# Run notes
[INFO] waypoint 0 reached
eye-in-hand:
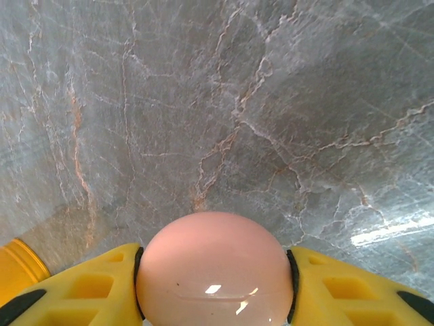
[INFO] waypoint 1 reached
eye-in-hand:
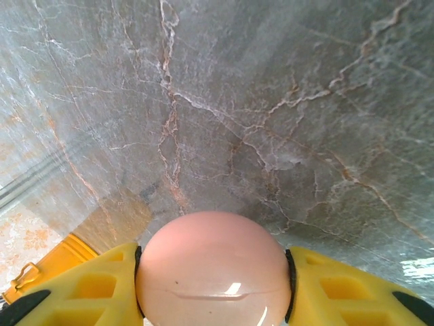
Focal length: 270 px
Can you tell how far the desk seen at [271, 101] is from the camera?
6.9 centimetres.
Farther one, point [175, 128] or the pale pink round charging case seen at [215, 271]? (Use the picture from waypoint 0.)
Point [175, 128].
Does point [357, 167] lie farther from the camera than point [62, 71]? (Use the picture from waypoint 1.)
Nope.
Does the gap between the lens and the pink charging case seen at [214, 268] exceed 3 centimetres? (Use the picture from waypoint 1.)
Yep.
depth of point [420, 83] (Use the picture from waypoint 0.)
7.6 centimetres.
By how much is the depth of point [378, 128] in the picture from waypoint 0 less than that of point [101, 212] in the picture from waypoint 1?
15.3 centimetres.
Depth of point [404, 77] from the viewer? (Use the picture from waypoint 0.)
7.7 centimetres.
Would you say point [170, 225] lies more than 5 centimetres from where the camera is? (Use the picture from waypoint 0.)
Yep.
